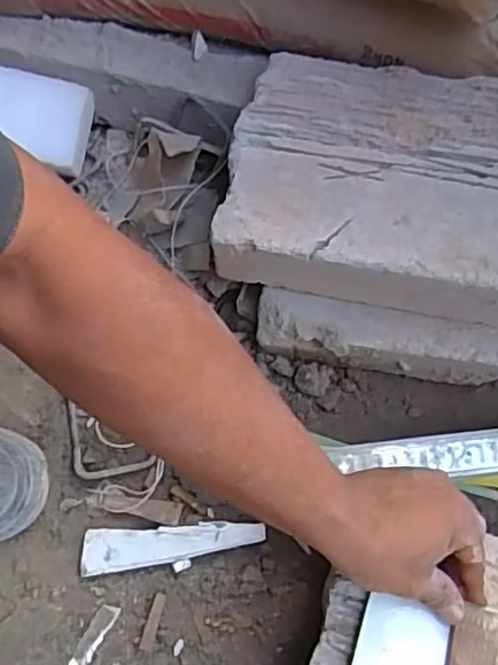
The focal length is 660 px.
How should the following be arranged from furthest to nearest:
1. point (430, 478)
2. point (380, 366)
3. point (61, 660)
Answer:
1. point (380, 366)
2. point (61, 660)
3. point (430, 478)

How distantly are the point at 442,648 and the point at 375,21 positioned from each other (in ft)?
1.584

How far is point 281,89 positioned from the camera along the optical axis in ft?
1.802

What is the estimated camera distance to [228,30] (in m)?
0.617

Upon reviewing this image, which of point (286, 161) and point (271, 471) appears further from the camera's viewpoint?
point (286, 161)

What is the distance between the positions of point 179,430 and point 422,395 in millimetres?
319

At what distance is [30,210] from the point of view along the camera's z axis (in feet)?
0.923

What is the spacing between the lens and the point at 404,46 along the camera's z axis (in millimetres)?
556

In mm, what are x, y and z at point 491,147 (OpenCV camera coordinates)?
(192, -146, 510)

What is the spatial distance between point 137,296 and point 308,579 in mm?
334

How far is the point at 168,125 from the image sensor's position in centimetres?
64.2

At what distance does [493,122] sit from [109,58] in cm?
36.2

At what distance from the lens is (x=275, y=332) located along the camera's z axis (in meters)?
0.572

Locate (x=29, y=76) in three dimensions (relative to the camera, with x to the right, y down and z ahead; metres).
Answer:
(-0.208, -0.244, 0.645)

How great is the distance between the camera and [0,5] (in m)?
0.691

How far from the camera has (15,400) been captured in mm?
605

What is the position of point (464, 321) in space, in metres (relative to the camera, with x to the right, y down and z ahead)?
(0.176, -0.009, 0.533)

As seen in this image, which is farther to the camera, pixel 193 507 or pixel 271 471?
pixel 193 507

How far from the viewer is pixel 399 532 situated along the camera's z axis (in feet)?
1.298

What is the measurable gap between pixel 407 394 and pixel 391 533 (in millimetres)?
221

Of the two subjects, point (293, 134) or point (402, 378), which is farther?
point (402, 378)

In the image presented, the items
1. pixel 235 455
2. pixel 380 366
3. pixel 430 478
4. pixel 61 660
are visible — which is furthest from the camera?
pixel 380 366

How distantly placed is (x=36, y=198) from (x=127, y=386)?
0.095m
